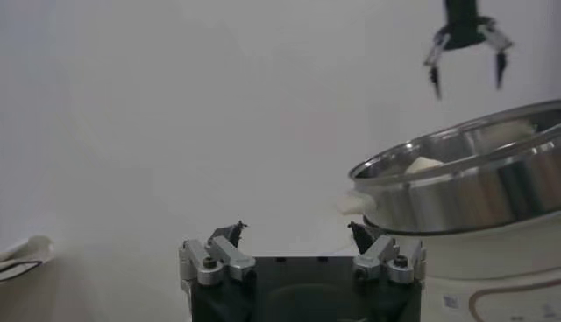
What's the depth to pixel <87, 49> in inches?
Answer: 24.7 in
For this image, determine the depth of pixel <114, 51>. I need it in inches.
Answer: 25.0 in
Estimate how far from the lens pixel <465, 270> is. I need it in inches.
Answer: 12.0 in
Tell me the distance from the viewpoint to pixel <157, 54>. I need it in inches.
Answer: 25.6 in
